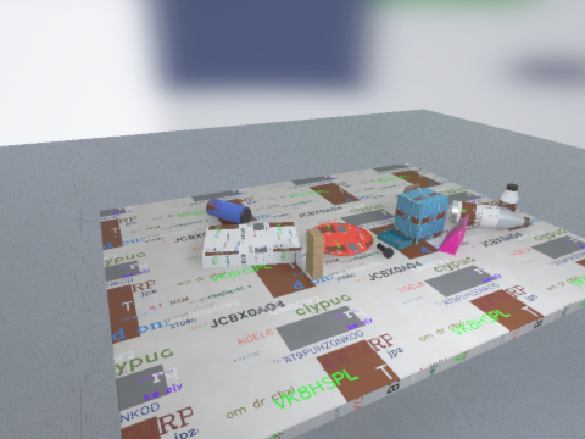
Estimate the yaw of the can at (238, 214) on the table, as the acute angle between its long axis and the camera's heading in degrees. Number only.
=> 60
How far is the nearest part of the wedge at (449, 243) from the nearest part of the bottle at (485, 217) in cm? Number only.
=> 5.3
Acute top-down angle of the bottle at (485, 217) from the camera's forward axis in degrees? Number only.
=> 70
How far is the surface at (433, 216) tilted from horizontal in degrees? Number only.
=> 90
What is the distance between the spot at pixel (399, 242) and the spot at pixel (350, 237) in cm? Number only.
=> 13.1
